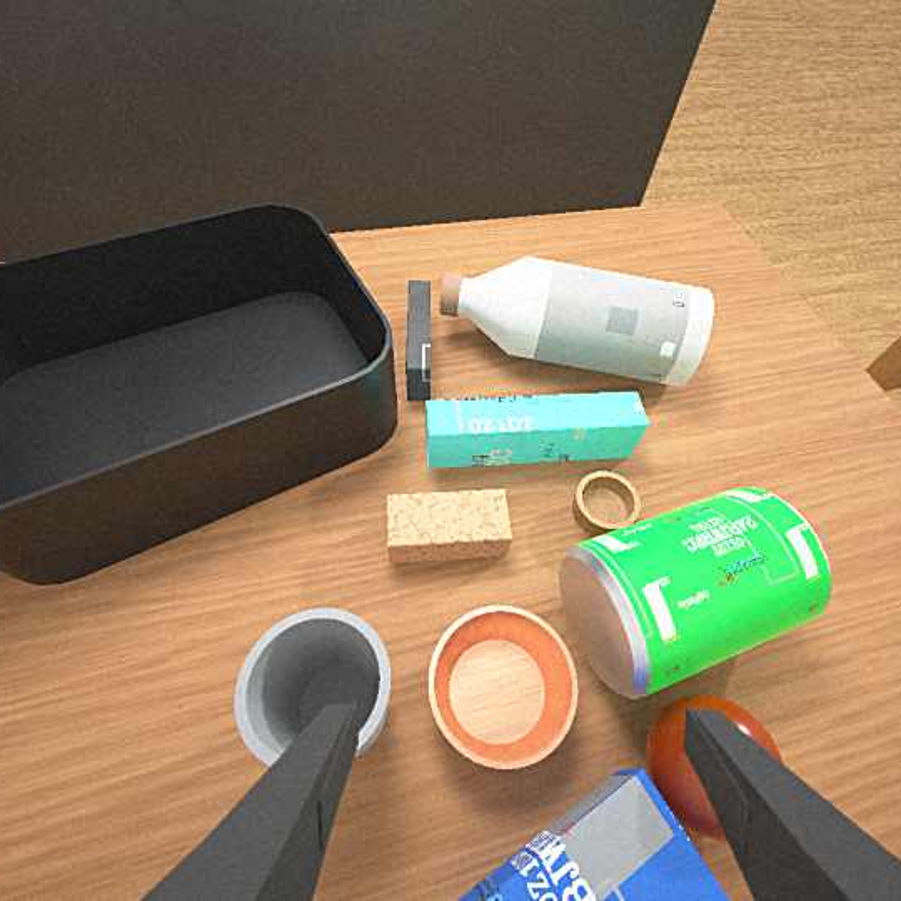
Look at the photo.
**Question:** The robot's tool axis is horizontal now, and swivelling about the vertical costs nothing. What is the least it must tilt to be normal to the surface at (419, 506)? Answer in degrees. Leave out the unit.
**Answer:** 90

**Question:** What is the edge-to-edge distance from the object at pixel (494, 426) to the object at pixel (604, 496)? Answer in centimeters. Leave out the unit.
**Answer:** 2

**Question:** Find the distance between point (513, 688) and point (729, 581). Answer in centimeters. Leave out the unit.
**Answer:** 12

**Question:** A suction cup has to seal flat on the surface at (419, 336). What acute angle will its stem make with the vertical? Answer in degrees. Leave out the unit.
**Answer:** 0

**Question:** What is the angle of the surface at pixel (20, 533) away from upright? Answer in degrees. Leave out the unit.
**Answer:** 0

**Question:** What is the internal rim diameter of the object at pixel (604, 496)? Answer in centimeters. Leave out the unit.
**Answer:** 3

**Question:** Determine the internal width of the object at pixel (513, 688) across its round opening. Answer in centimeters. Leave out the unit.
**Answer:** 6

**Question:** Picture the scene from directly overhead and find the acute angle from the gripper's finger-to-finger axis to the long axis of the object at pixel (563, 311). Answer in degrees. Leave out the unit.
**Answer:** 10

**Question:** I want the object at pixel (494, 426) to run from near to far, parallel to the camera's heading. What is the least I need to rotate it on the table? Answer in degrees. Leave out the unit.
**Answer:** 82

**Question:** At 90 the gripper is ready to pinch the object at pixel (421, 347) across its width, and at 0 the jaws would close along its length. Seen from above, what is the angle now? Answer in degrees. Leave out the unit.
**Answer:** 87

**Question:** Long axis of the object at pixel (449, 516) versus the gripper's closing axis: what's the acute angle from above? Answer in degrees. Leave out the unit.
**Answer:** 6

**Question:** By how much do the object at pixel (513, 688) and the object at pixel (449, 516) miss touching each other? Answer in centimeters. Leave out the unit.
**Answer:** 4

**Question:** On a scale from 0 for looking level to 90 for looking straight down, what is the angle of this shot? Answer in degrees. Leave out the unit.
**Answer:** 57

